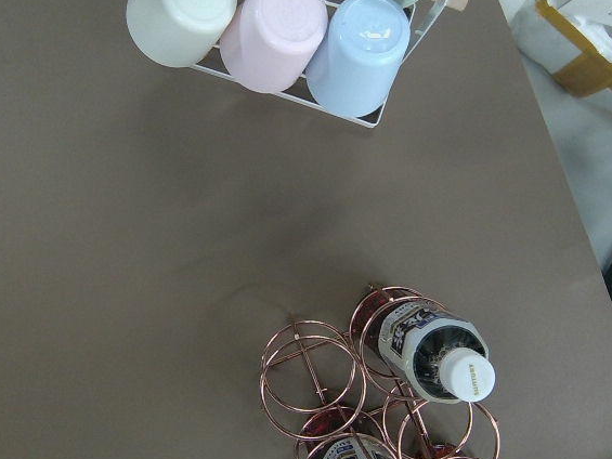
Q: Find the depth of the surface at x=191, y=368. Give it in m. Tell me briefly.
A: In this image, the depth of the surface at x=191, y=368 is roughly 0.508 meters.
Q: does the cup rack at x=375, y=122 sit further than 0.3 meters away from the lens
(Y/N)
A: Y
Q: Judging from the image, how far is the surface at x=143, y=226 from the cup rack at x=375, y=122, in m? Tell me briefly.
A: The estimated distance from the cup rack at x=375, y=122 to the surface at x=143, y=226 is 0.258 meters.
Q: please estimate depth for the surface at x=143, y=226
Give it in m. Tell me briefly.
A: The surface at x=143, y=226 appears at a camera distance of 0.502 meters.
